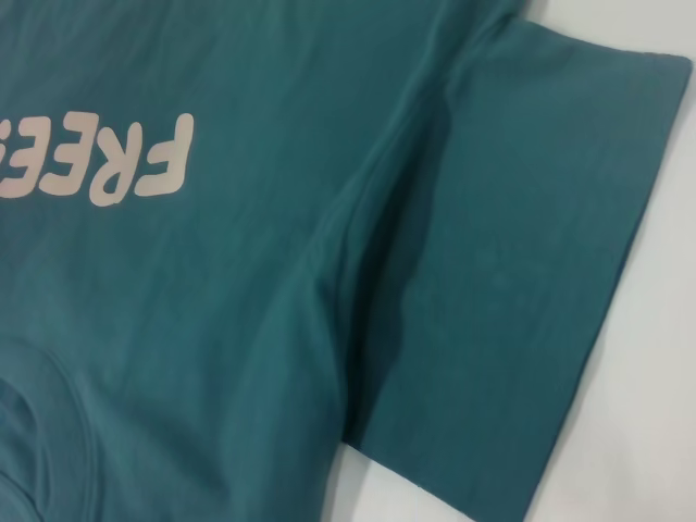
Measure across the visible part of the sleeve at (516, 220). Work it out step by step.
Real size ~ 19.3 cm
Edges: (427, 490), (577, 40)
Apparent size = sqrt((577 - 427)**2 + (490 - 40)**2) = 474 px
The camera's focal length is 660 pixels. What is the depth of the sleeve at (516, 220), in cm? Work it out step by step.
Depth = focal length * real size / apparent size = 660 * 19.3 / 474 = 26.9 cm
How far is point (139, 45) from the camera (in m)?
0.407
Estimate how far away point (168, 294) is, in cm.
33.2
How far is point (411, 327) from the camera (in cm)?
26.9
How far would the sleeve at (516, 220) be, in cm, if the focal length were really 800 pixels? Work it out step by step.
Depth = focal length * real size / apparent size = 800 * 19.3 / 474 = 32.6 cm
